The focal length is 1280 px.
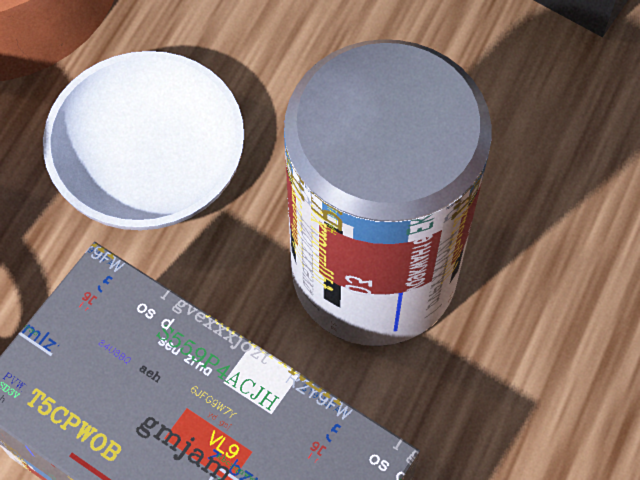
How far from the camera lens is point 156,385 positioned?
1.384 feet

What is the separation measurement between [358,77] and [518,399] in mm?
154

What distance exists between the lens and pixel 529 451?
485 millimetres

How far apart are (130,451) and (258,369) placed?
1.93 inches

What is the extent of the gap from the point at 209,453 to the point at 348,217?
0.291 ft

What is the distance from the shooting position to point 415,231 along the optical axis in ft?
1.328

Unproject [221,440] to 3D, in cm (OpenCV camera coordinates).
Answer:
(-3.2, 6.5, 41.4)

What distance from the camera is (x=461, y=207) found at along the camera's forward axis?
1.342 feet

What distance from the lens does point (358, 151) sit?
400mm

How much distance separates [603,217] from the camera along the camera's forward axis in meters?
0.526

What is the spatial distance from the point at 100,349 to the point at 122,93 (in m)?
0.151

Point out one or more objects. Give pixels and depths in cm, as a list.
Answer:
- bowl [143, 140]: 53.7 cm

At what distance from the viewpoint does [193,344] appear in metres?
0.428

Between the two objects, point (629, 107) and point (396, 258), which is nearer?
point (396, 258)

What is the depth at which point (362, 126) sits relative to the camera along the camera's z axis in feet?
1.326

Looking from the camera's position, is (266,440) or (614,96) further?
(614,96)

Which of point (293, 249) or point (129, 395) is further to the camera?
point (293, 249)

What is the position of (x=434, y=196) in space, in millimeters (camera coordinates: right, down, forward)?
(35, -13, 395)
